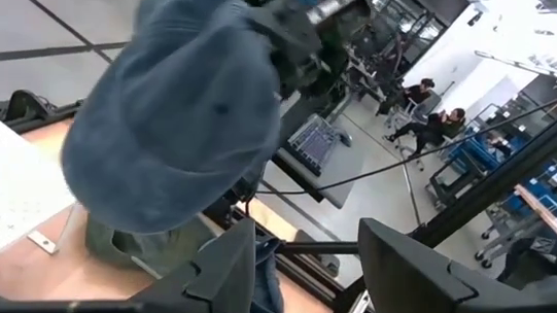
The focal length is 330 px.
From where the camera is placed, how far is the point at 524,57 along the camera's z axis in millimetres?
4574

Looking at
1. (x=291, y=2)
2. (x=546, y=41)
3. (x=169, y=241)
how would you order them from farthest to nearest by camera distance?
(x=546, y=41)
(x=169, y=241)
(x=291, y=2)

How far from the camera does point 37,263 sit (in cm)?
45.3

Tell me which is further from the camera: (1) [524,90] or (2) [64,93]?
(1) [524,90]

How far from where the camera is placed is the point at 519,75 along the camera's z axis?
4.653m

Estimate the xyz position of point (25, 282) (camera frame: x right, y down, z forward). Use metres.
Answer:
(-0.336, 0.167, 0.427)

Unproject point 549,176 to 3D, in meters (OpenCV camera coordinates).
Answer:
(3.802, 0.285, 4.680)

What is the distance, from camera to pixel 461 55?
4863 mm

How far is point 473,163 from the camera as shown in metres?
4.871

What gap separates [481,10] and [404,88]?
4.498ft

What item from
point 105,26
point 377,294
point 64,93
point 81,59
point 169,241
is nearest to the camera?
point 377,294

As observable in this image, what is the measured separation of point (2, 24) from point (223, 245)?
286.3 cm

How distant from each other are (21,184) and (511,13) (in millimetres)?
5658

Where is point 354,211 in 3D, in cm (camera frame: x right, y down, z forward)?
(74.9, 54.6, 327.9)

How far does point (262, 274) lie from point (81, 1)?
3.368 m

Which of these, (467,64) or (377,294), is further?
(467,64)

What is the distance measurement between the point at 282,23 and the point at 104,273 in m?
0.457

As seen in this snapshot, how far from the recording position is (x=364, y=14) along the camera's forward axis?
1.009 feet

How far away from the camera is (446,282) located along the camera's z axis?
0.064 metres

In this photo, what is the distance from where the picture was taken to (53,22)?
254.1 cm

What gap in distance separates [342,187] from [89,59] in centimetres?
225.2

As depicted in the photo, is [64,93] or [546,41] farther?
[546,41]

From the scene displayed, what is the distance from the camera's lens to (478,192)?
588 mm
